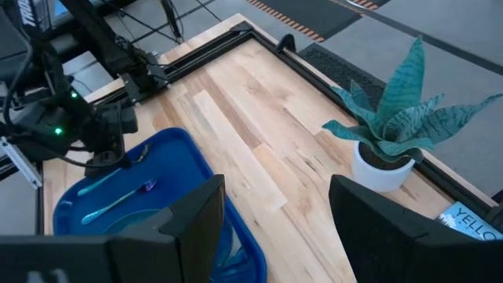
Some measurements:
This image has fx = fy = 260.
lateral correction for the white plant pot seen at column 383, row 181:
right
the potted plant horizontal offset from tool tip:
right by 202mm
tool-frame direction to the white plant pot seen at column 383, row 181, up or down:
down
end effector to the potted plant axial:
264mm
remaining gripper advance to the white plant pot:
290mm
